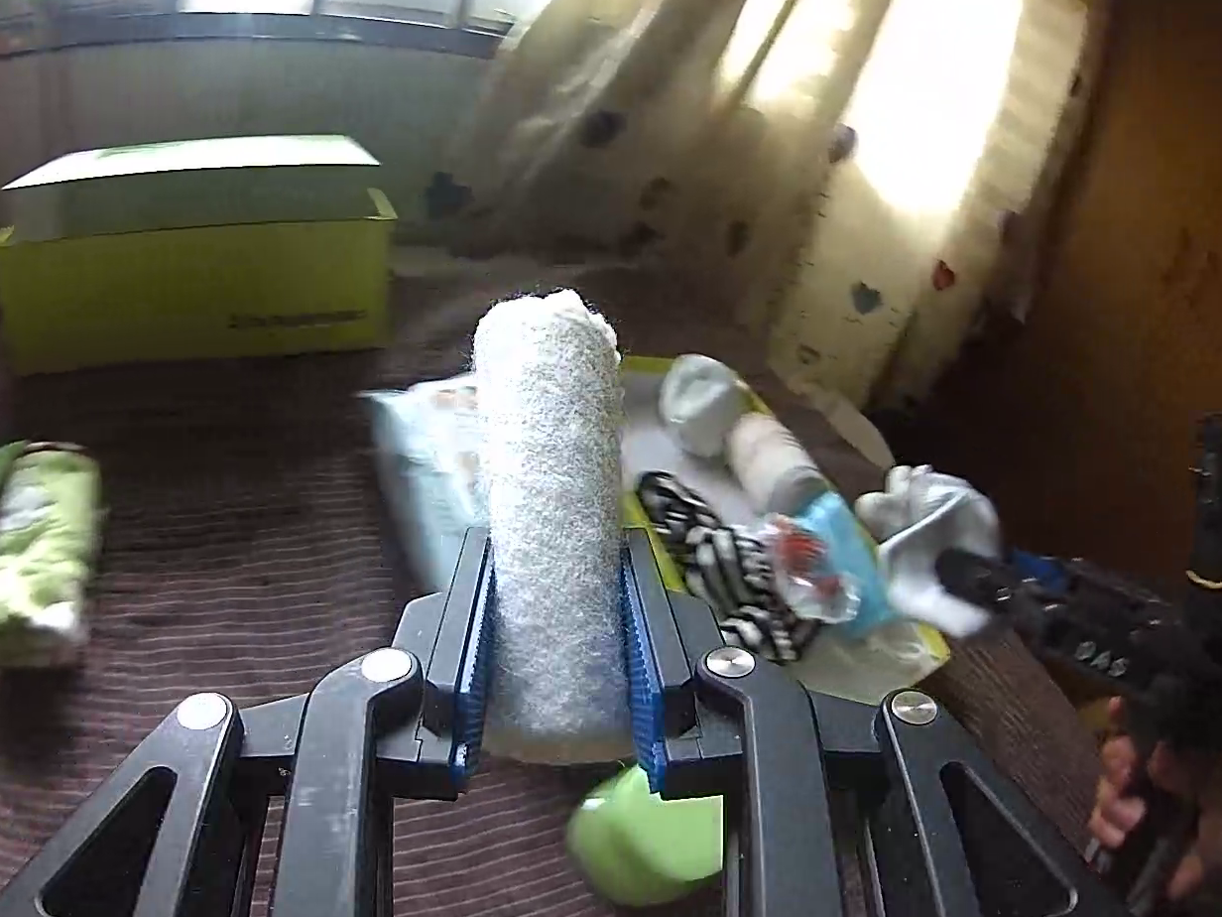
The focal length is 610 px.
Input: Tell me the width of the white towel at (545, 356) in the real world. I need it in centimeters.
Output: Measured across, the white towel at (545, 356) comes to 2.5 centimetres.
